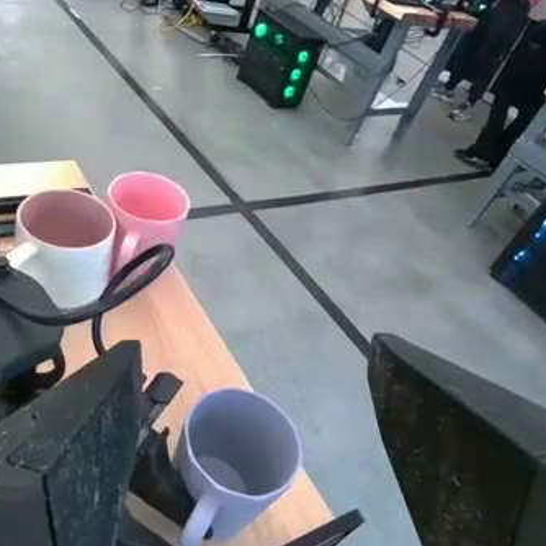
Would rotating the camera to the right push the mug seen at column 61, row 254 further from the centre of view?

Yes.

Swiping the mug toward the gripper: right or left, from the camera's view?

Right.

